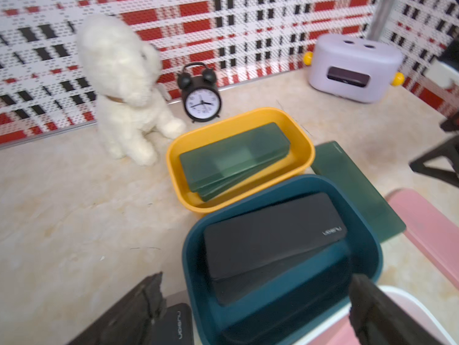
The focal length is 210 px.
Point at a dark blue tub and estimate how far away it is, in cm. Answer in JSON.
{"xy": [255, 327], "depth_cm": 26.7}
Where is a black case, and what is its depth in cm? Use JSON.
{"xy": [257, 238], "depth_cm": 28.0}
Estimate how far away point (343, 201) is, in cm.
31.4
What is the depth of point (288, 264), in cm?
28.5
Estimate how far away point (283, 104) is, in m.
0.538
